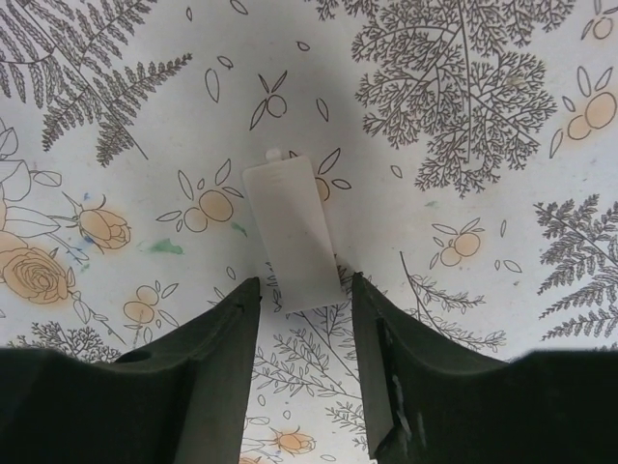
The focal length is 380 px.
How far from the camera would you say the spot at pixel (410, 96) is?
Roughly 0.120 m from the viewpoint.
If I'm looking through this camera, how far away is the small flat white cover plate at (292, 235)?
0.141 m or so.
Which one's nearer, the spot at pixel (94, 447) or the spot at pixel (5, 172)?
The spot at pixel (94, 447) is in front.
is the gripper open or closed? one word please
open
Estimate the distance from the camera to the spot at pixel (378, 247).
The camera is 0.144 m from the spot at pixel (378, 247).
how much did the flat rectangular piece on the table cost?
i can't tell its price from a photo.
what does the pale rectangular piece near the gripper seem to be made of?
it looks like it's made of plastic.
